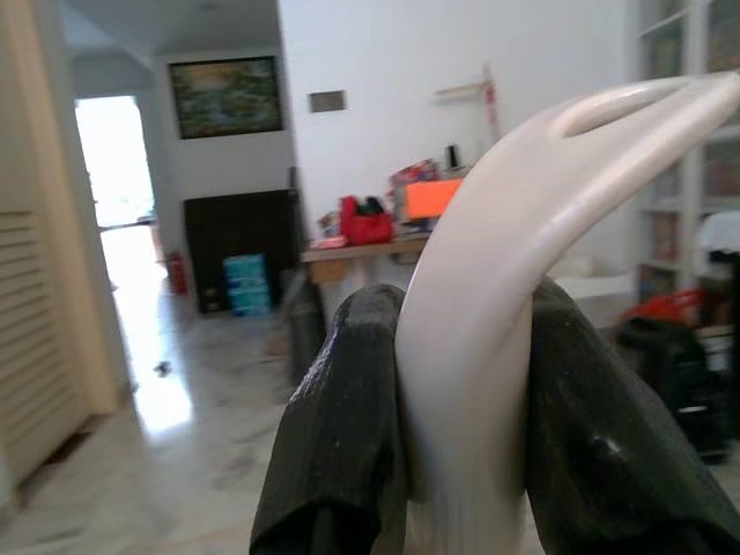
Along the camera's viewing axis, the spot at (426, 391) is 64 mm out.
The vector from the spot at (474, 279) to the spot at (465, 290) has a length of 2 mm.
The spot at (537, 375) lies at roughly 62 mm from the camera.
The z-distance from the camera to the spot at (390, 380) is 65 mm.
